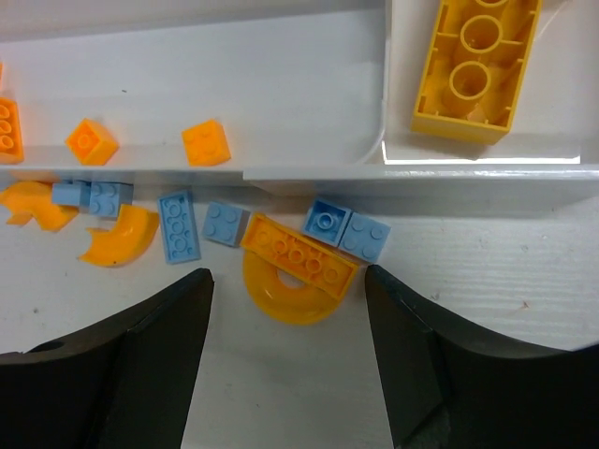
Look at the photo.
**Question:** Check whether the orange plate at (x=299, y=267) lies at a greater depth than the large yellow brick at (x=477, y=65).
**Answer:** yep

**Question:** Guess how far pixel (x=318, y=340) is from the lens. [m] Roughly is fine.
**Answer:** 0.16 m

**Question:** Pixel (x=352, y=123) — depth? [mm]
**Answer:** 153 mm

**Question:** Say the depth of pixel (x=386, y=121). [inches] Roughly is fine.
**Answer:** 6 in

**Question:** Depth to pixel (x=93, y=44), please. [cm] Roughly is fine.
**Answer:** 18 cm

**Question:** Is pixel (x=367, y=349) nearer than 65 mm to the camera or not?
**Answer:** nope

